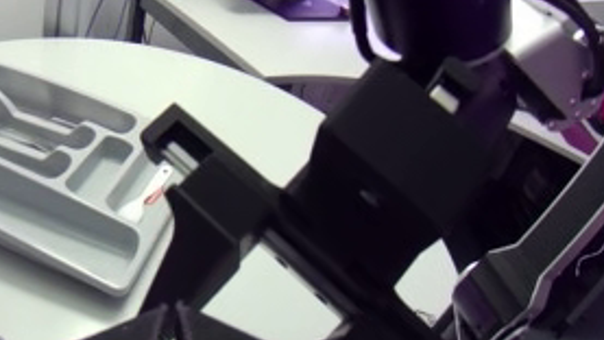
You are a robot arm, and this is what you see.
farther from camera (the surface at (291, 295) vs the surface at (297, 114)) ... the surface at (297, 114)
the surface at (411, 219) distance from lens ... 0.118 m
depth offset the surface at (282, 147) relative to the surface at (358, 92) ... 0.662 m
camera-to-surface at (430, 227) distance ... 0.116 m
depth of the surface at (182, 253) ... 0.155 m
